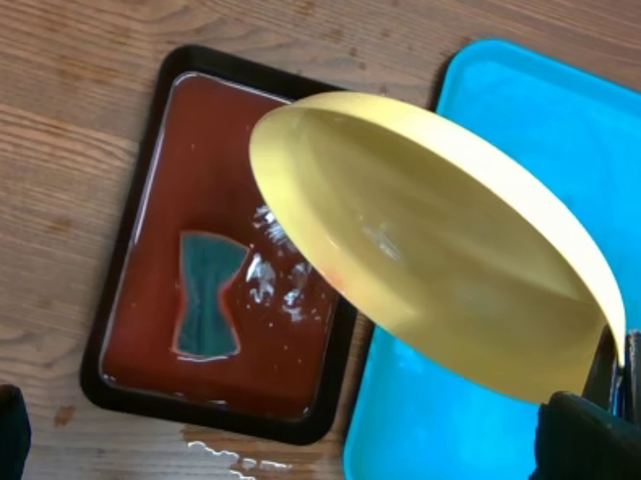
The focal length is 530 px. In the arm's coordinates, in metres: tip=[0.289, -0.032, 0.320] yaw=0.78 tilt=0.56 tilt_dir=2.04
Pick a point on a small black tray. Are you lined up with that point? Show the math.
Small black tray: pixel (193, 59)
Going straight down, the gripper lands at: (204, 303)
Error right in the picture: about -0.012 m
Error up in the picture: about 0.191 m
Picture right, in the arm's axes = (cos(yaw), sin(yaw)) = (cos(0.78), sin(0.78)) = (0.711, 0.703)
Picture up, in the arm's axes = (-sin(yaw), cos(yaw)) = (-0.703, 0.711)
Move = error right * picture right + error up * picture up = -0.012 * (0.711, 0.703) + 0.191 * (-0.703, 0.711) = (-0.143, 0.127) m
Target = tip + move = (0.289, -0.032) + (-0.143, 0.127) = (0.146, 0.095) m
Length of the move = sqrt((-0.143)^2 + 0.127^2) = 0.191 m
Lined up (within 0.02 m)? 0.191 >= 0.02, so no
